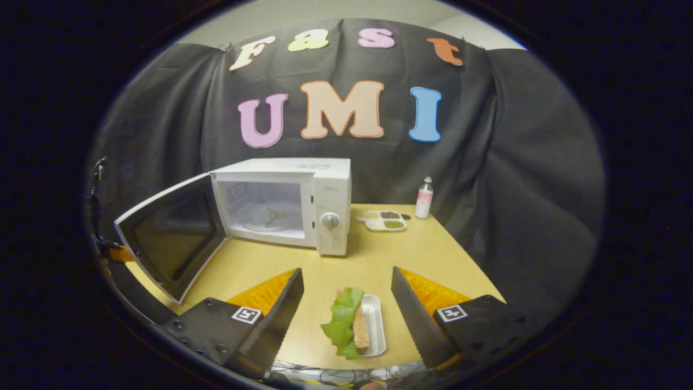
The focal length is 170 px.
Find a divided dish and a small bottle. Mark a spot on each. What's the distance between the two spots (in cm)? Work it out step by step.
Divided dish: pixel (385, 220), depth ≈ 67.7 cm
Small bottle: pixel (425, 197), depth ≈ 65.8 cm
Gap in the image plane ≈ 19.3 cm
Depth gap = 67.7 - 65.8 = 1.9 cm
Total distance = √(gap in the image plane² + depth gap²) = √(19.3² + 1.9²) = 19.4 cm
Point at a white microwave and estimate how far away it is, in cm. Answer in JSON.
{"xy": [303, 203], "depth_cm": 43.1}
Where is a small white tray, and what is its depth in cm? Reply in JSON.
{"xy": [374, 324], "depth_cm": 24.3}
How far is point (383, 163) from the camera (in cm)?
75.0
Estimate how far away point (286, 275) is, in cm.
12.1
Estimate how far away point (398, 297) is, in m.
0.115
